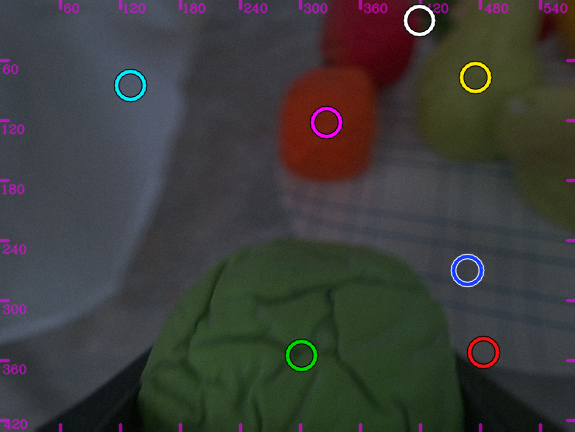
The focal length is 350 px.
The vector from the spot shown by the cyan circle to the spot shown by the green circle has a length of 11.4 inches.
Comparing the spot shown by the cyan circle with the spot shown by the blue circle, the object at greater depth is the spot shown by the cyan circle.
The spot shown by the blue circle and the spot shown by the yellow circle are 3.7 inches apart.
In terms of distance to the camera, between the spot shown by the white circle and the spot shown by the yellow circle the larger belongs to the spot shown by the white circle.
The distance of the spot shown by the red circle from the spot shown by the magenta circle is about 5.1 inches.
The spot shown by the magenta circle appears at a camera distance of 6.6 inches.
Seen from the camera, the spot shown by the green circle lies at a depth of 2.6 inches.
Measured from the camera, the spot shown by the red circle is 6.2 inches away.
